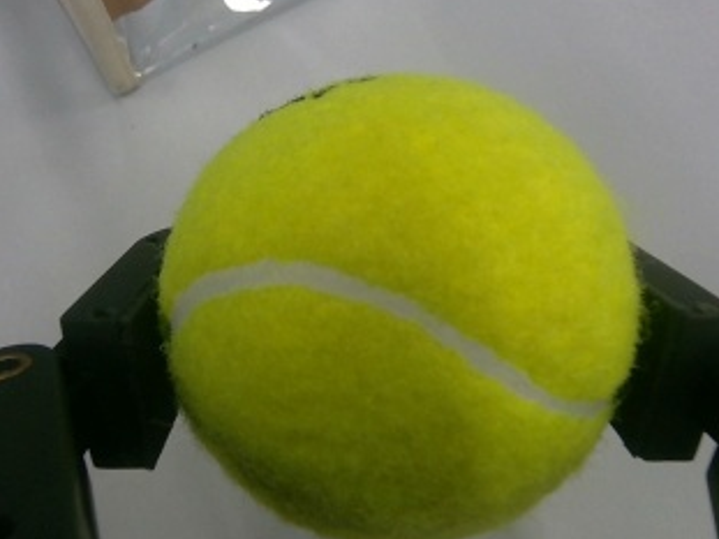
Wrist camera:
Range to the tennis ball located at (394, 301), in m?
0.056 m
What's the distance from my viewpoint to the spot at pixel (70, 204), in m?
0.173 m
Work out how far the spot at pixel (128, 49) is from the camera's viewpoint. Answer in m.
0.190 m
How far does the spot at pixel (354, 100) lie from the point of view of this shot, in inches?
2.4 in
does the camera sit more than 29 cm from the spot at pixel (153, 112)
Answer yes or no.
no
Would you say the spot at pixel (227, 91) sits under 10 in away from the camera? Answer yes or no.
yes
